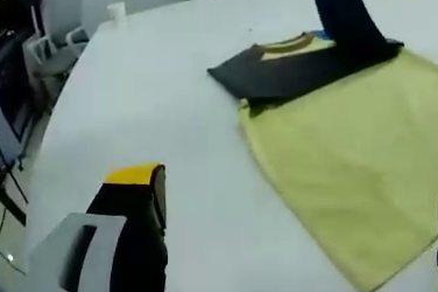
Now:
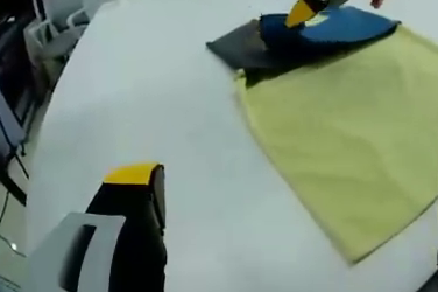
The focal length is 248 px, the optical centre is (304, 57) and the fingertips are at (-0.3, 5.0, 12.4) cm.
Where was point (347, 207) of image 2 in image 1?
[357, 240]
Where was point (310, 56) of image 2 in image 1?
[313, 83]
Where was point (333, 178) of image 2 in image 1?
[342, 210]
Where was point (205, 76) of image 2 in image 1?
[207, 104]
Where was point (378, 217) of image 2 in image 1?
[387, 249]
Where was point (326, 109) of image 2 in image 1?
[332, 138]
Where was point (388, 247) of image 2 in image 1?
[398, 278]
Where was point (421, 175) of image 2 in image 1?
[428, 204]
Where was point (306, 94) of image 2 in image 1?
[311, 123]
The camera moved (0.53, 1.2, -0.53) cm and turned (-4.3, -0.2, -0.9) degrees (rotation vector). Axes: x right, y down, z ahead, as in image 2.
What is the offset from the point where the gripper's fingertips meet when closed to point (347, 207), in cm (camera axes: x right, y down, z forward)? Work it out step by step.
Same point in image 1: (357, 240)
Lens distortion: too large to triangulate
Estimated depth ≈ 16.8 cm
Right of the camera ≈ 3.5 cm
Down from the camera ≈ 11.8 cm
From the fingertips = (right, down, depth) - fingertips = (3.5, 11.8, 16.8) - (-0.3, 5.0, 12.4) = (3.8, 6.8, 4.4) cm
Between the fingers? no
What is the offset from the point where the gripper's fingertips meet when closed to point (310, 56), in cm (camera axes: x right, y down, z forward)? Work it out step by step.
Same point in image 1: (313, 83)
Lens distortion: small
Without the rotation = (313, 83) rotated by (4.3, 0.2, 0.9) degrees = (314, 64)
Shift in y = 64 - 56 = 8 px, too small to triangulate
Estimated depth ≈ 36.7 cm
Right of the camera = (x - centre x) × depth / focal length = (310 - 304) × 36.7 / 248 = 0.9 cm
Down from the camera = (y - centre y) × depth / focal length = (56 - 57) × 36.7 / 248 = -0.1 cm
From the fingertips = (right, down, depth) - fingertips = (0.9, -0.1, 36.7) - (-0.3, 5.0, 12.4) = (1.2, -5.1, 24.3) cm
Between the fingers? no
